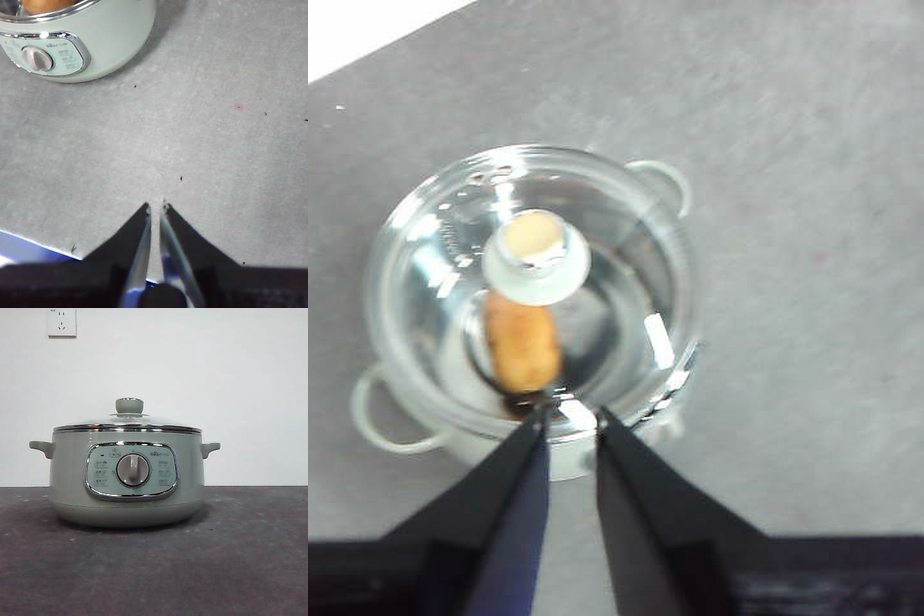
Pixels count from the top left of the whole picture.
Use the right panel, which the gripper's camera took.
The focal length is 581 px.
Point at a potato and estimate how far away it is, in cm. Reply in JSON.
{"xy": [523, 344], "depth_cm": 44.0}
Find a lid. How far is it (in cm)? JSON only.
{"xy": [537, 276], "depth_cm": 37.2}
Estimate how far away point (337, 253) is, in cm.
59.7
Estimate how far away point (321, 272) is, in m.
0.587
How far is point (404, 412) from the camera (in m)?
0.521
